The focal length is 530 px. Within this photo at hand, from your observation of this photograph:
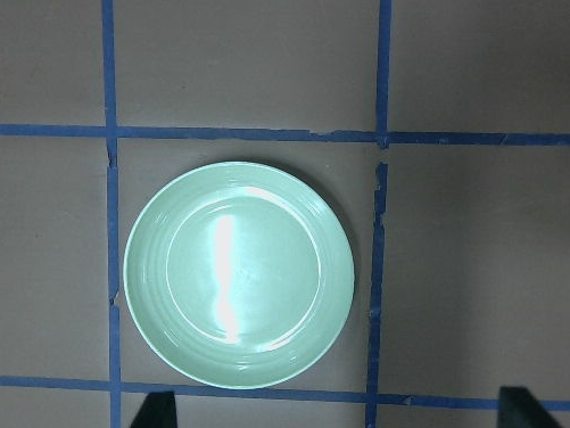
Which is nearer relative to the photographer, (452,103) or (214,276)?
(452,103)

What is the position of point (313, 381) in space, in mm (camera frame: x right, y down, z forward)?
(27, 158, 497)

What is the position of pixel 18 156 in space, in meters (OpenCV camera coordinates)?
(-0.245, -0.053, 0.489)

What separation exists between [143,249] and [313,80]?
0.704 feet

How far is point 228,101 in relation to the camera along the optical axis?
0.470 m

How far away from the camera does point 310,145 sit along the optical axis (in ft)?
1.540

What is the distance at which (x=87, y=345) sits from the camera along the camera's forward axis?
50.8 centimetres

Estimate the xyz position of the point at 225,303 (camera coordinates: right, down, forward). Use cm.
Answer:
(-5.5, 8.3, 48.9)

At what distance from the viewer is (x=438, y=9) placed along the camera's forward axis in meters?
0.448

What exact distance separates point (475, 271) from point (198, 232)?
253 millimetres

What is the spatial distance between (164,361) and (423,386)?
0.245 metres

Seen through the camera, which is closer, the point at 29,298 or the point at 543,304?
the point at 543,304

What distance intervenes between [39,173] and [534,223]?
1.479 ft

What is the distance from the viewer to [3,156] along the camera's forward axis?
0.490m

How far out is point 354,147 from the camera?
1.532ft

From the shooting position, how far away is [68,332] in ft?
1.666

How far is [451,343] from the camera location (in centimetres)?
48.4

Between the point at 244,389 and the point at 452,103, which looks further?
the point at 244,389

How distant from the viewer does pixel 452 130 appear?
1.509ft

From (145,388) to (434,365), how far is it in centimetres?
27.5

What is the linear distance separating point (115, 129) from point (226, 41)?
0.420 ft
